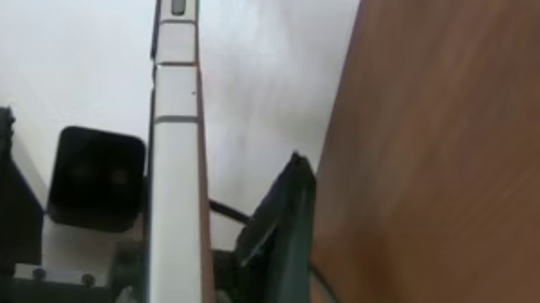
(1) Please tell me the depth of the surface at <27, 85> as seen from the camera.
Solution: About 49.8 cm
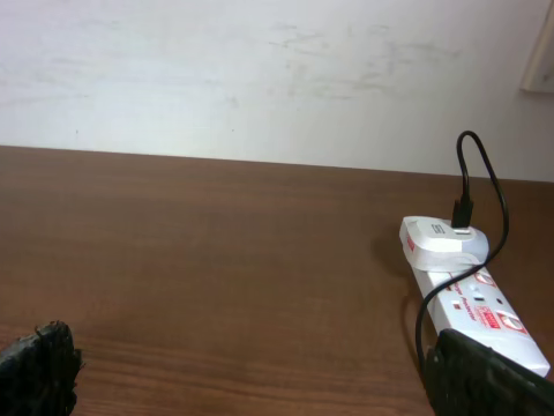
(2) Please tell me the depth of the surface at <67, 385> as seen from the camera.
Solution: About 8.8 cm
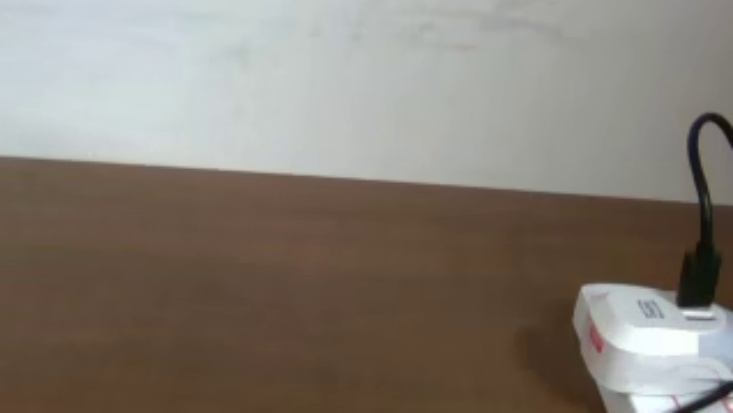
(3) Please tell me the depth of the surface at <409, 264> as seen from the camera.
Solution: About 50.6 cm
